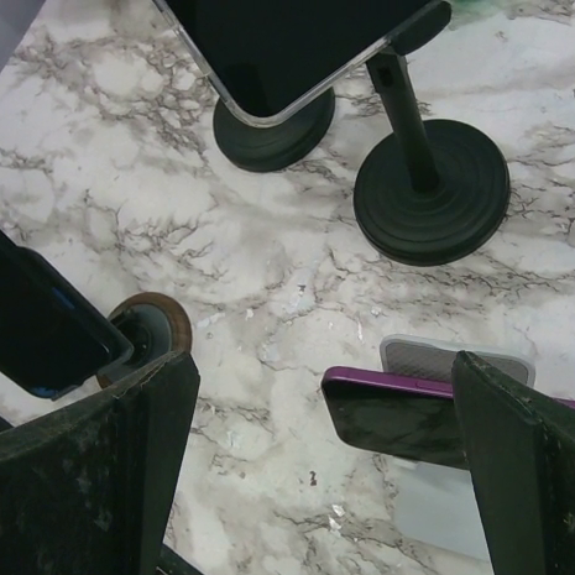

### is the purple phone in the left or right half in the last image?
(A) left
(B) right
B

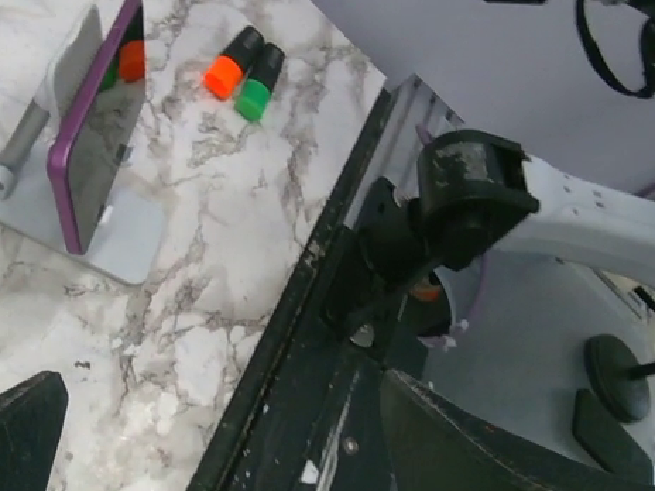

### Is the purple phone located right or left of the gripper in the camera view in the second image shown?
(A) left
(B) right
A

